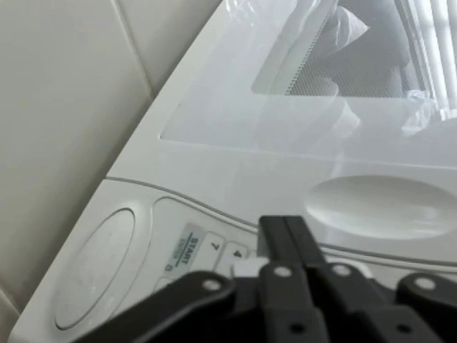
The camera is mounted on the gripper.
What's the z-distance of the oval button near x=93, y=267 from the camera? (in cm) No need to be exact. roughly 24 centimetres
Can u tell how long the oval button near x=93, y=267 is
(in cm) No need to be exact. roughly 6 centimetres
